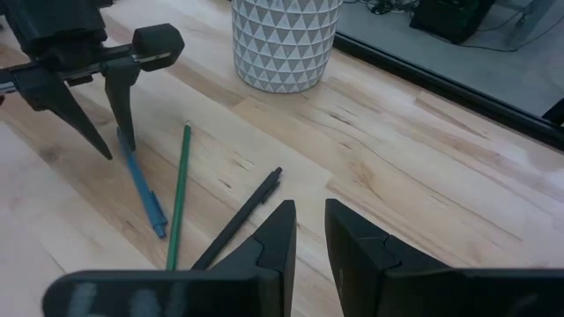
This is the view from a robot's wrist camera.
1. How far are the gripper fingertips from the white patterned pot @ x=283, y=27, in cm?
25.6 centimeters.
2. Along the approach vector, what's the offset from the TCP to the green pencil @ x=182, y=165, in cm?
About 17.2 centimeters, forward only.
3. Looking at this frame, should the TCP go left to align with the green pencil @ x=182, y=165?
yes
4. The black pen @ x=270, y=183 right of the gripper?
no
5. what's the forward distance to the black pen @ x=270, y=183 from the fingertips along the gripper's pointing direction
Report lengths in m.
About 0.158 meters along the axis.
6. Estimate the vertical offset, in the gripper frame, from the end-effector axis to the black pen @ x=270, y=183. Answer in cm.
The gripper's vertical error to the black pen @ x=270, y=183, expressed in its own frame, is 6.5 centimeters down.
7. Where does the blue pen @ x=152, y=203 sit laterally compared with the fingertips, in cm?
Approximately 12.9 centimeters to the left.
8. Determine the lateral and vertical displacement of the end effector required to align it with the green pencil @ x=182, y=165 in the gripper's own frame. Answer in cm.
The in-plane displacement from the gripper axis to the green pencil @ x=182, y=165 amounts to 11.2 centimeters to the left and 5.2 centimeters down.
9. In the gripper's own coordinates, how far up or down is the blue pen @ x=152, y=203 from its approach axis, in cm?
In gripper coordinates, the vertical correction needed to align with the blue pen @ x=152, y=203 is 7.3 centimeters down.
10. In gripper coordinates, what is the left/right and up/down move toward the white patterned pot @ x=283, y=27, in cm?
Shift 1.1 centimeters to the left and 8.0 centimeters up.
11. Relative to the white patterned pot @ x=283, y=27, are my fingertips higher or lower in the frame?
The fingertips are lower in the frame.
